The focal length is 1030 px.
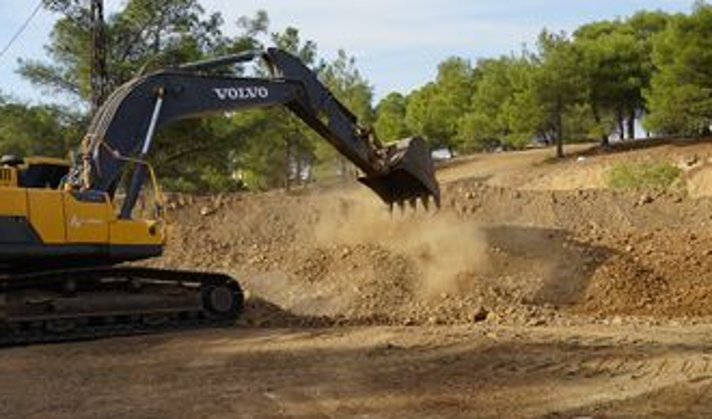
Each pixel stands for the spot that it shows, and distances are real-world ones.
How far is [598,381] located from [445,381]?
4.09 ft

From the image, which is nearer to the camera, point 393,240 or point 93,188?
point 93,188

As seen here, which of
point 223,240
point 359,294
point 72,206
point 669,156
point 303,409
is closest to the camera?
point 303,409

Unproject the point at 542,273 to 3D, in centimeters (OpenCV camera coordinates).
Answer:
(298, 101, 1654)

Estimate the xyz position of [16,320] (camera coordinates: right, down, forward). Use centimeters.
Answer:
(-400, 131, 1209)

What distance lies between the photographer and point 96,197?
40.4ft

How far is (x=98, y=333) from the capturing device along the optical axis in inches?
494

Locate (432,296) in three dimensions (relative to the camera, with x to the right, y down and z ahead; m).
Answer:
(1.18, 1.35, 16.00)

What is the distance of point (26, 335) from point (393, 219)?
24.2 feet

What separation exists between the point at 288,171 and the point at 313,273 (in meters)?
23.3

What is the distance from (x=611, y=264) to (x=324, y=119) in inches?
203

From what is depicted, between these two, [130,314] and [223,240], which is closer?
[130,314]

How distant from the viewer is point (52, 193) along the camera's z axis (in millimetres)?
11949

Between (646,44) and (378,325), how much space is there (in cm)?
4475

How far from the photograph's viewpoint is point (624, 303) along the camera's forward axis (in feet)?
49.4

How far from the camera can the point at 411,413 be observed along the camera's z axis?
24.8 ft

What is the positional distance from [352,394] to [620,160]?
37.1 m

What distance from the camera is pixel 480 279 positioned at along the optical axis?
1629 centimetres

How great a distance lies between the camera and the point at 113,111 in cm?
1283

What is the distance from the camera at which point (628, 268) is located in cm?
1616

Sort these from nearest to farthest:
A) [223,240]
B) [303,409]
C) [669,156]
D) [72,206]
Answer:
[303,409]
[72,206]
[223,240]
[669,156]

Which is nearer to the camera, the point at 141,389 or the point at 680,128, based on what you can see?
the point at 141,389

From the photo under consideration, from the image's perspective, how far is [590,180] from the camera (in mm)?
40010
